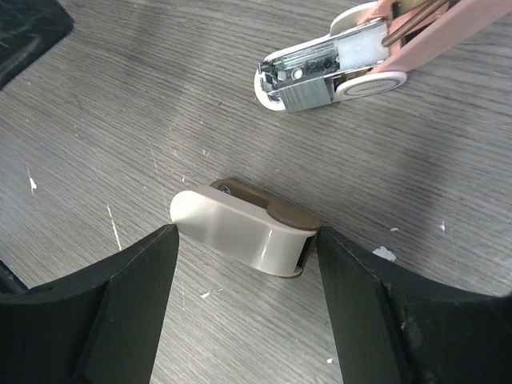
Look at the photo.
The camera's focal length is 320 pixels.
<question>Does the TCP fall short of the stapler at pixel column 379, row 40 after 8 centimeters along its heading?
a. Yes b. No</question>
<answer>b</answer>
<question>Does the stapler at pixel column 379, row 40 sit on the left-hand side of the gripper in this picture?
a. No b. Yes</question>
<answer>a</answer>
